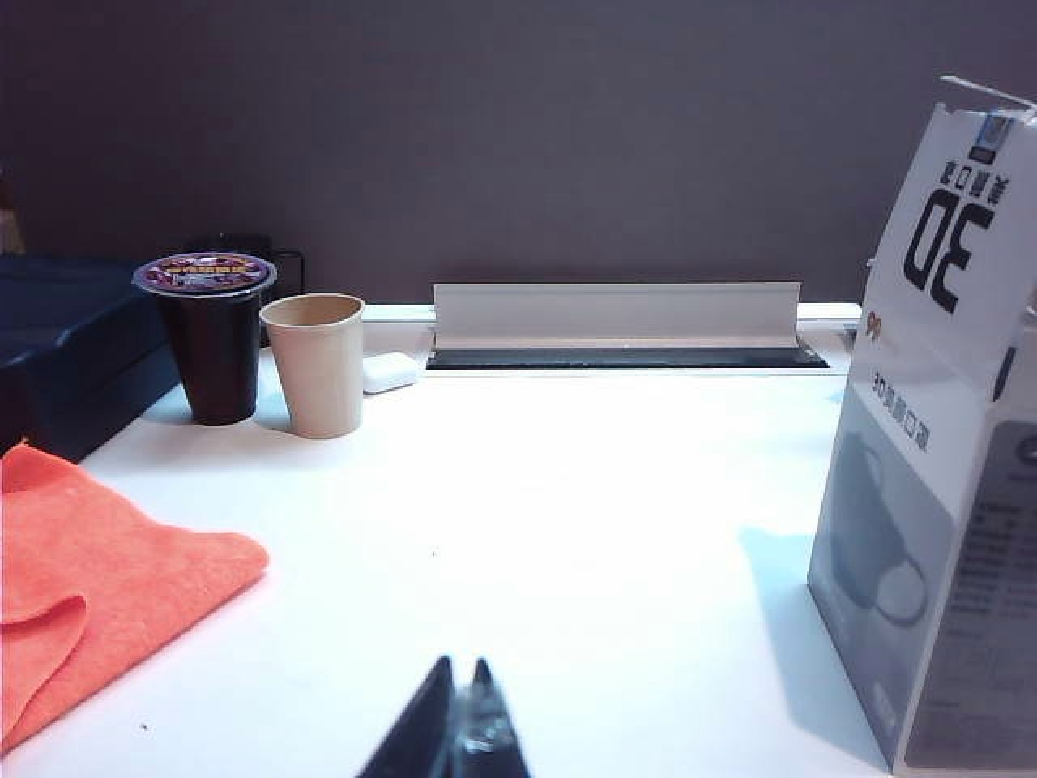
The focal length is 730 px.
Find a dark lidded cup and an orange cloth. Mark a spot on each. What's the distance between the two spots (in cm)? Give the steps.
Dark lidded cup: pixel (206, 333), depth ~ 52.3 cm
Orange cloth: pixel (98, 568), depth ~ 40.1 cm
Gap in the image plane ~ 13.7 cm
Depth gap = 52.3 - 40.1 = 12.2 cm
Straight-line distance = sqrt(gap in the image plane**2 + depth gap**2) = sqrt(13.7**2 + 12.2**2) = 18.3 cm
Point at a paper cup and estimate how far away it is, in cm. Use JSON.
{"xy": [318, 363], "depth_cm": 51.8}
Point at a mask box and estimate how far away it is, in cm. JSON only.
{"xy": [948, 470], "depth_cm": 25.1}
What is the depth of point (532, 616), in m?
0.377
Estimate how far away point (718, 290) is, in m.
0.740
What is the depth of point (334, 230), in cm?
74.3
